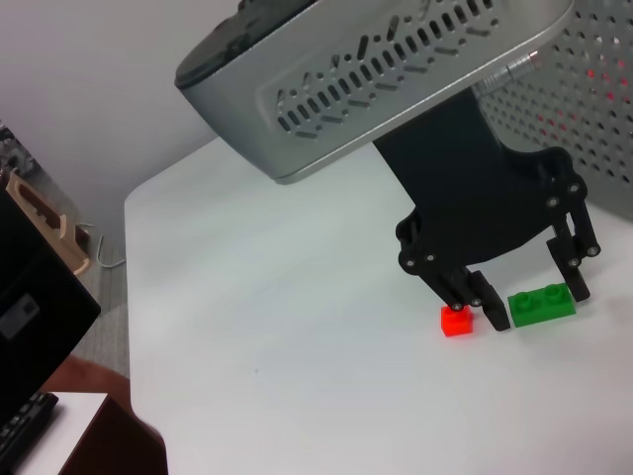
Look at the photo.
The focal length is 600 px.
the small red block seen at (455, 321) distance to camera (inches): 13.2
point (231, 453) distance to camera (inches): 13.9
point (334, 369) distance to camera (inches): 14.3
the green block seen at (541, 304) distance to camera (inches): 12.6
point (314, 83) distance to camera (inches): 7.1
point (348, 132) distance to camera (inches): 7.5
